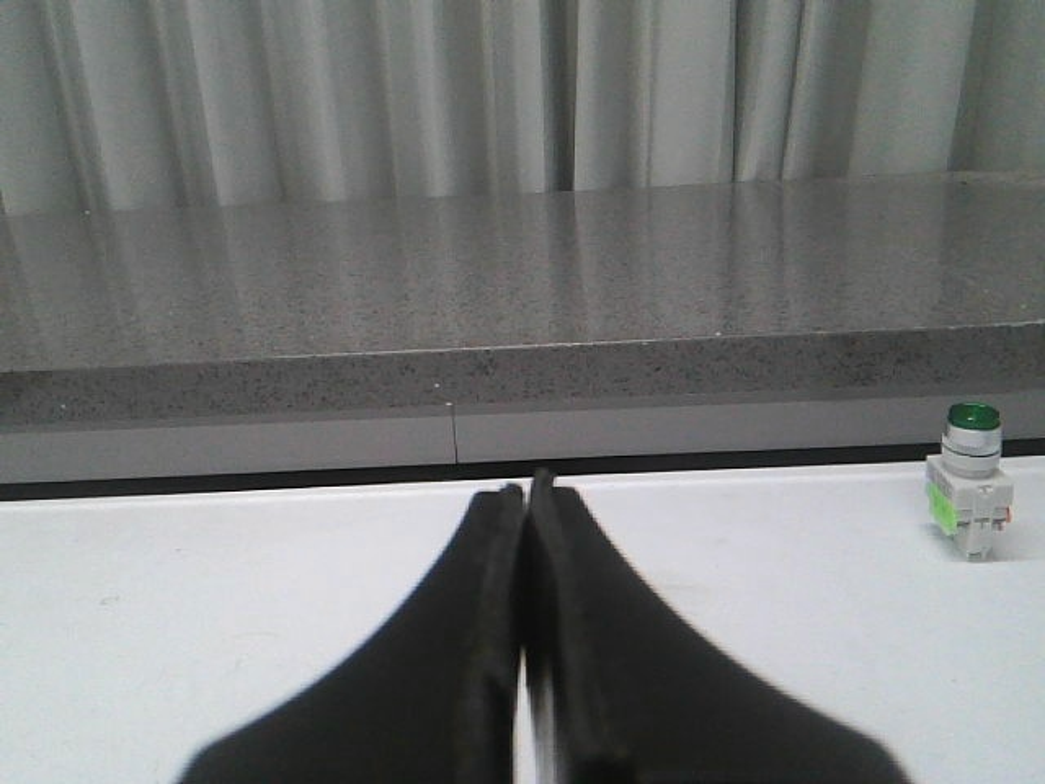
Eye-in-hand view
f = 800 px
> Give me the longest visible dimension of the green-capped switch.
Approx. 0.086m.
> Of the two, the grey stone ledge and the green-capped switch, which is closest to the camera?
The green-capped switch.
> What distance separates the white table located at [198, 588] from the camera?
Approx. 0.445m.
